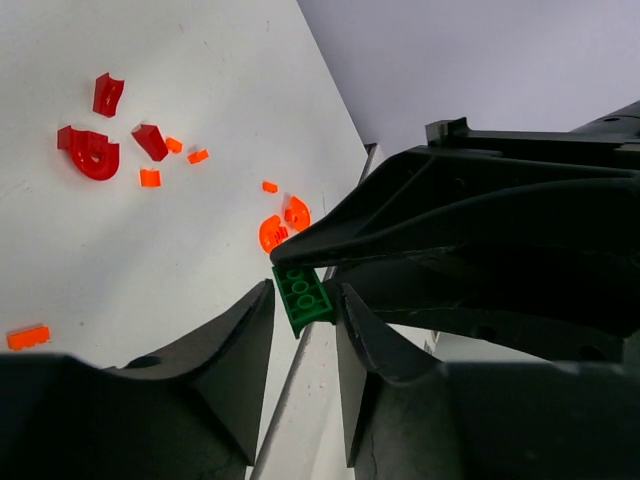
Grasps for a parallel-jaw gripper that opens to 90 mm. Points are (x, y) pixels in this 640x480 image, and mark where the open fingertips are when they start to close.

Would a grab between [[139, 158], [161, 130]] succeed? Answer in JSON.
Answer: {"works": true}

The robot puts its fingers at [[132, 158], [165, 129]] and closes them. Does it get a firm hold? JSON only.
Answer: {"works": true}

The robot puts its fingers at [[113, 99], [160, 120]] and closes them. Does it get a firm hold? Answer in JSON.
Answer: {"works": false, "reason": "finger_hits_object"}

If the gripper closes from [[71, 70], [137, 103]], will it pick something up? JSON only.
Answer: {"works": true}

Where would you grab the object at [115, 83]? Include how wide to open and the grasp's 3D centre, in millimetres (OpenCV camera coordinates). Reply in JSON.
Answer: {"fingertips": [[83, 87], [126, 106]], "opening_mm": 39, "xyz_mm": [-192, -131, 349]}

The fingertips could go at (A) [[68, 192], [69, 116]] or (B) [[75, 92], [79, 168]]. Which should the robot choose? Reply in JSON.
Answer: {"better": "A", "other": "finger_hits_object"}

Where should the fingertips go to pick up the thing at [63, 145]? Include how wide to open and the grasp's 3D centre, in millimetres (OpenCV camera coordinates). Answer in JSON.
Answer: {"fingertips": [[87, 193], [90, 124]], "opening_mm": 60, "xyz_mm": [-196, -72, 331]}

